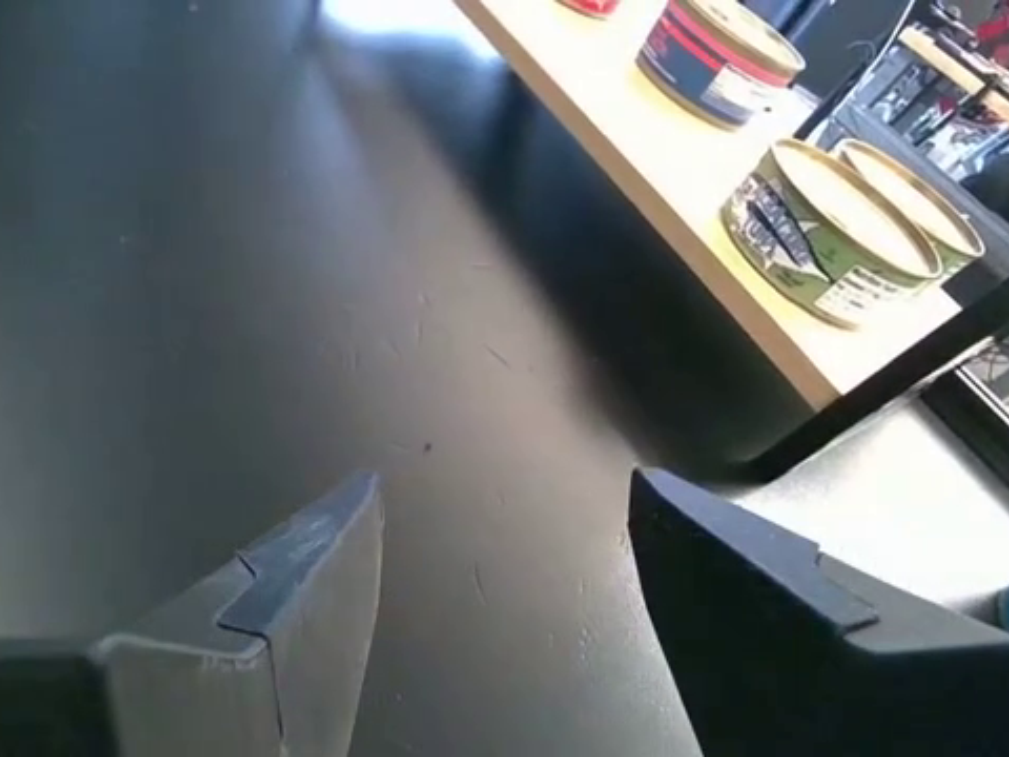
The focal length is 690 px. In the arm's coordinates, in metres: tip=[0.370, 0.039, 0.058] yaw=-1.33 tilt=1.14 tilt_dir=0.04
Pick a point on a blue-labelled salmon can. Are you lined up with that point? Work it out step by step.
Blue-labelled salmon can: pixel (717, 59)
Where the gripper would land if lowered straight down: (373, 653)
Gap right in the picture: about 0.140 m
Gap up in the picture: about 0.302 m
Picture right, in the arm's axes = (cos(yaw), sin(yaw)) = (cos(-1.33), sin(-1.33)) = (0.238, -0.971)
Picture up, in the arm's axes = (-sin(yaw), cos(yaw)) = (0.971, 0.238)
Move = gap right * picture right + gap up * picture up = 0.140 * (0.238, -0.971) + 0.302 * (0.971, 0.238) = (0.327, -0.064) m
New position = tip + move = (0.370, 0.039) + (0.327, -0.064) = (0.697, -0.025) m
Distance to move = sqrt(0.327^2 + (-0.064)^2) = 0.333 m
Lined up (within 0.02 m)? 0.333 >= 0.02, so no
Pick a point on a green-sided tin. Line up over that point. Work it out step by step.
Green-sided tin: pixel (833, 244)
Where the gripper would land if lowered straight down: (373, 653)
Gap right in the picture: about 0.148 m
Gap up in the picture: about 0.152 m
Picture right, in the arm's axes = (cos(yaw), sin(yaw)) = (cos(-1.33), sin(-1.33)) = (0.238, -0.971)
Picture up, in the arm's axes = (-sin(yaw), cos(yaw)) = (0.971, 0.238)
Move = gap right * picture right + gap up * picture up = 0.148 * (0.238, -0.971) + 0.152 * (0.971, 0.238) = (0.183, -0.108) m
New position = tip + move = (0.370, 0.039) + (0.183, -0.108) = (0.553, -0.069) m
Distance to move = sqrt(0.183^2 + (-0.108)^2) = 0.212 m
Lined up already (within 0.02 m)? 0.212 >= 0.02, so no
